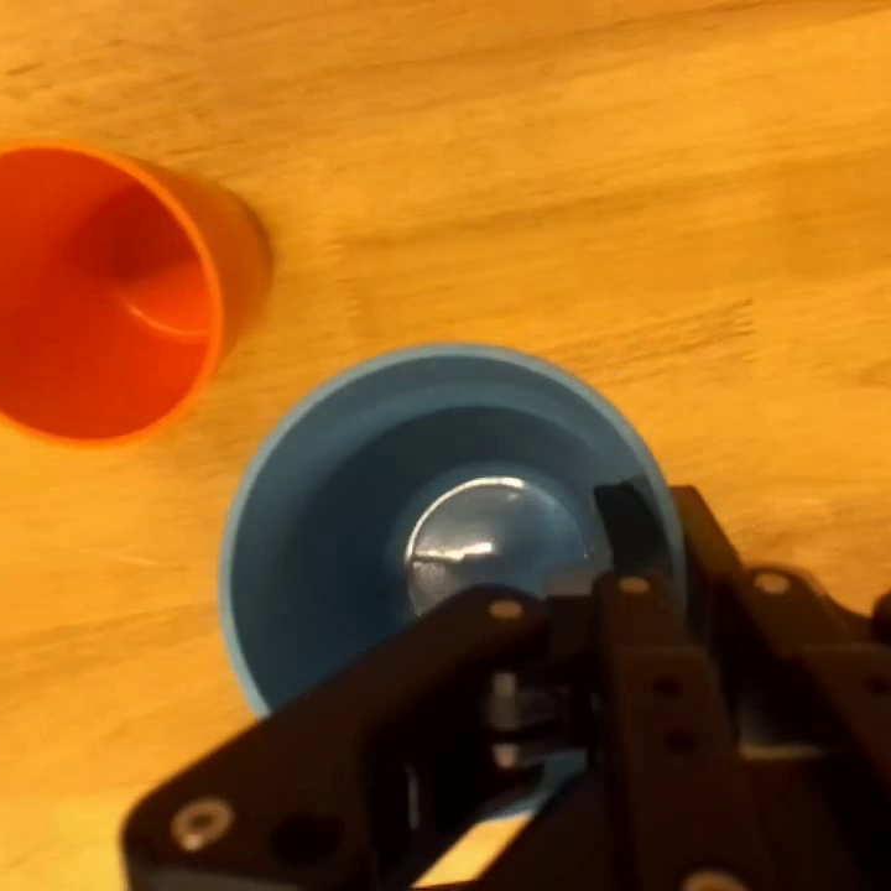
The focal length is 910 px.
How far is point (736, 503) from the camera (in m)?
0.32
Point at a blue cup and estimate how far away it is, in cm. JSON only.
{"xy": [415, 493], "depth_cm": 20.9}
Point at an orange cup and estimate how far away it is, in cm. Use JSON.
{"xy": [90, 255], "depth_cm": 29.1}
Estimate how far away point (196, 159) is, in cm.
29.6
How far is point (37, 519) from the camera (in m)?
0.34
